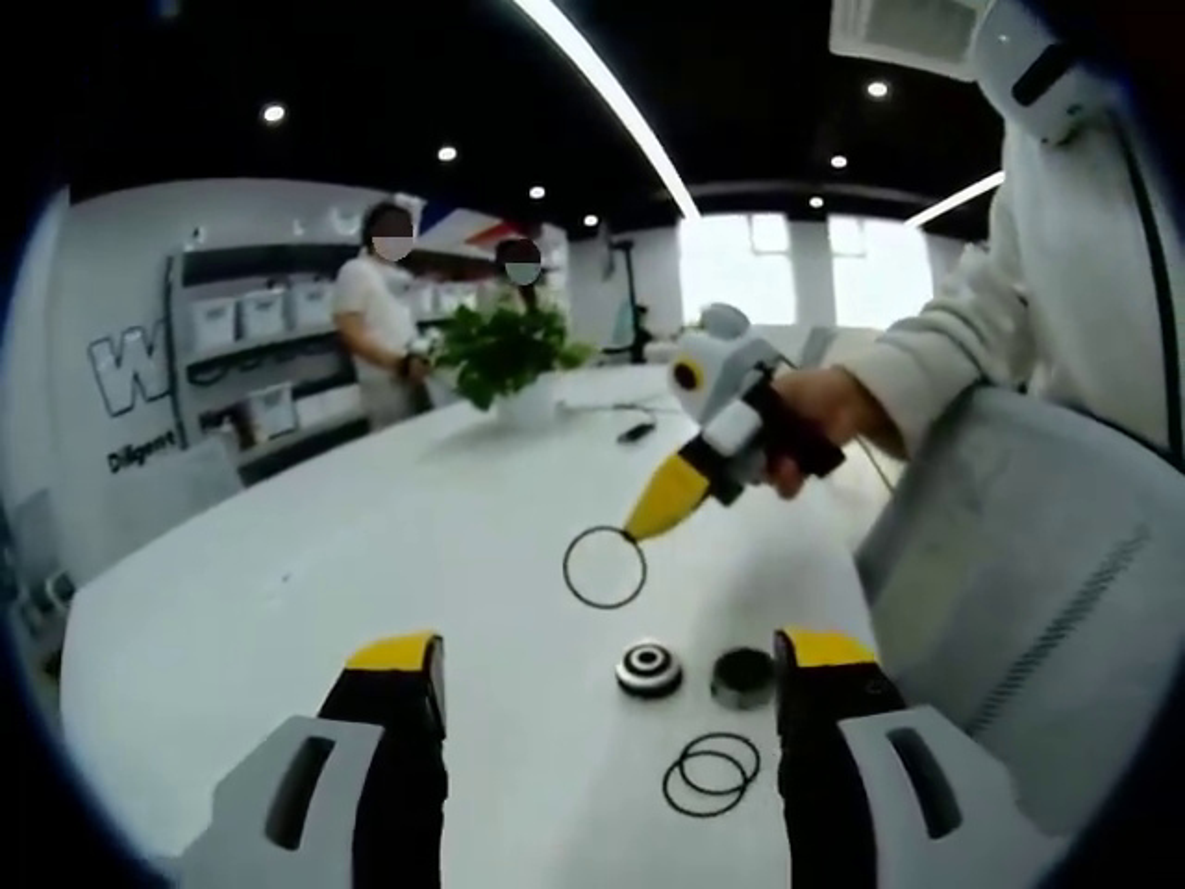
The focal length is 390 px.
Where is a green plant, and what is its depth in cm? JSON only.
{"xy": [500, 350], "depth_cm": 79.2}
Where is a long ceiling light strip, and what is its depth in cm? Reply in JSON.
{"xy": [656, 152], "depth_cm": 263.0}
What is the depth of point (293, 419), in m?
1.76
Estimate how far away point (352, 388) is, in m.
2.21
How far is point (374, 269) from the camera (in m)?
1.25
